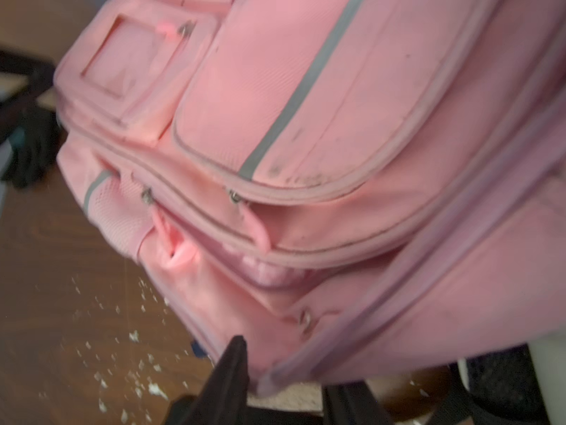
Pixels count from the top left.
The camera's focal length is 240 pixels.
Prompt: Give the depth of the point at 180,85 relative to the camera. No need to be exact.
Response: Roughly 174 mm.

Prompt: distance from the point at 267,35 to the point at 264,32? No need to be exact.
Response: Roughly 5 mm.

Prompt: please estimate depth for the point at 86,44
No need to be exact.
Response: Roughly 208 mm.

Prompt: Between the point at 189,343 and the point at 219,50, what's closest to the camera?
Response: The point at 219,50.

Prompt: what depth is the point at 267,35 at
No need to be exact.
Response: Roughly 147 mm.

